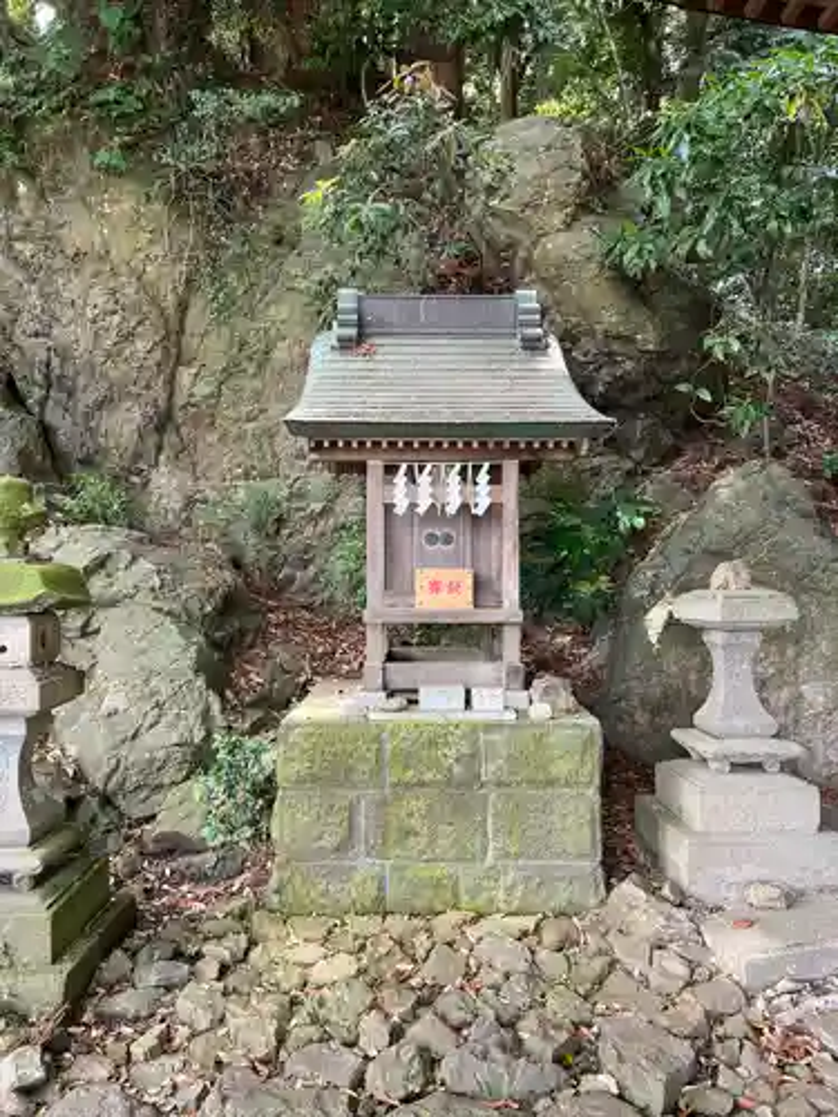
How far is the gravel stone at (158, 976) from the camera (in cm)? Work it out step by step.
Edge pixels: (134, 973), (190, 975)
Real size: about 30.4 cm
Apparent size = sqrt((190 - 134)^2 + (975 - 973)^2) = 56 px
Focal length: about 810 px
Depth = focal length * real size / apparent size = 810 * 30.4 / 56 = 439.7 cm
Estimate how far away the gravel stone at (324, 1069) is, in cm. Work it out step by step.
Edge pixels: (284, 1061), (364, 1070)
Real size: about 36.5 cm
Apparent size = sqrt((364 - 284)^2 + (1070 - 1061)^2) = 81 px
Depth = focal length * real size / apparent size = 810 * 36.5 / 81 = 365.0 cm
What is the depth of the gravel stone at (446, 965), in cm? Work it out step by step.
Edge pixels: (421, 969), (466, 969)
Real size: about 24.2 cm
Apparent size = 466 - 421 = 45 px
Depth = focal length * real size / apparent size = 810 * 24.2 / 45 = 435.6 cm
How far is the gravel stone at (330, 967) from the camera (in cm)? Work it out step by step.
Edge pixels: (307, 979), (357, 961)
Real size: about 28.7 cm
Apparent size = sqrt((357 - 307)^2 + (979 - 961)^2) = 53 px
Depth = focal length * real size / apparent size = 810 * 28.7 / 53 = 438.6 cm
